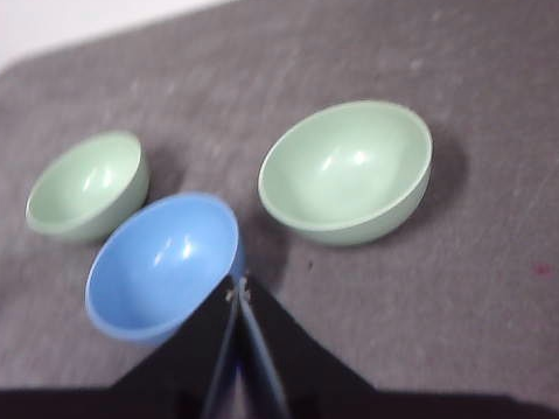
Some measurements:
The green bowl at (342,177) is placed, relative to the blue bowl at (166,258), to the right in this shot.
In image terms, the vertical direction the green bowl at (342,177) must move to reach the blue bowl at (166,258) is down.
